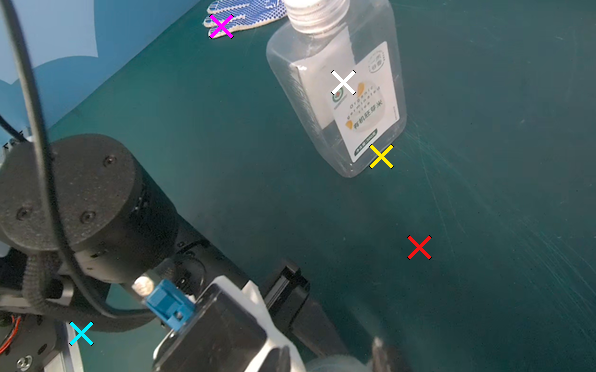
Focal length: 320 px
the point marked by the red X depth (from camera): 0.261 m
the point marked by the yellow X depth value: 0.314 m
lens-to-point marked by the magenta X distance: 0.532 m
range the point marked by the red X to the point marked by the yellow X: 0.095 m
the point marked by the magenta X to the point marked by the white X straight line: 0.376 m
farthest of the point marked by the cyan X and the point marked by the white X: the point marked by the cyan X
